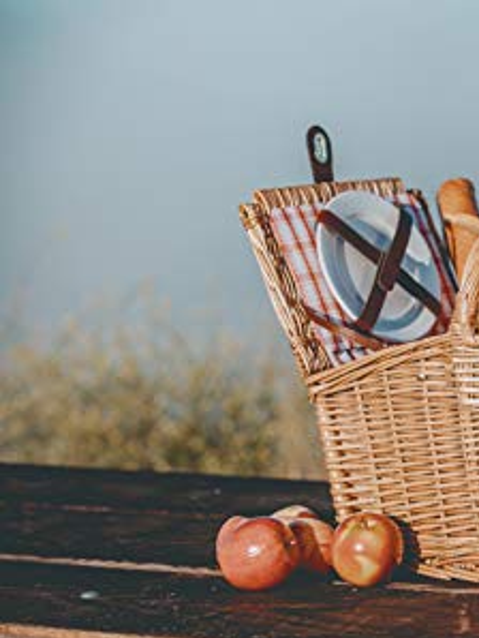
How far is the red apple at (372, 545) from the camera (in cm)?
242.8
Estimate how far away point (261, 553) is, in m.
2.43
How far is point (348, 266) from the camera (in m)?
2.57
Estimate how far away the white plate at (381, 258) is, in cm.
266.5
